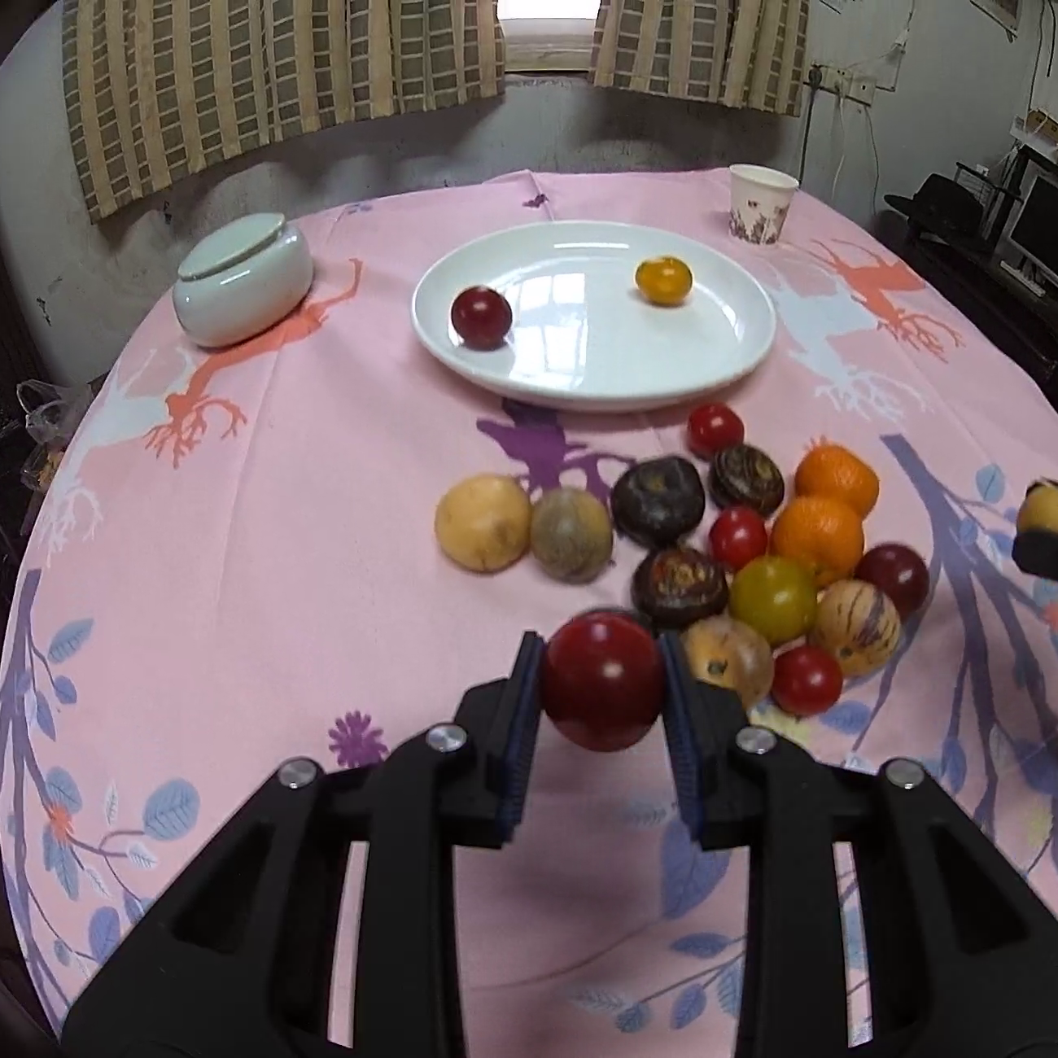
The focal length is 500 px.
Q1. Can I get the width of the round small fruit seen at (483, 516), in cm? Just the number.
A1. 4.3

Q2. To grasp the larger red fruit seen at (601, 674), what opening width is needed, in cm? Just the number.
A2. 2.7

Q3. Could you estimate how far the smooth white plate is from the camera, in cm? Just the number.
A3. 32.7

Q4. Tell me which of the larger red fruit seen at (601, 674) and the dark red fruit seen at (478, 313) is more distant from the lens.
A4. dark red fruit

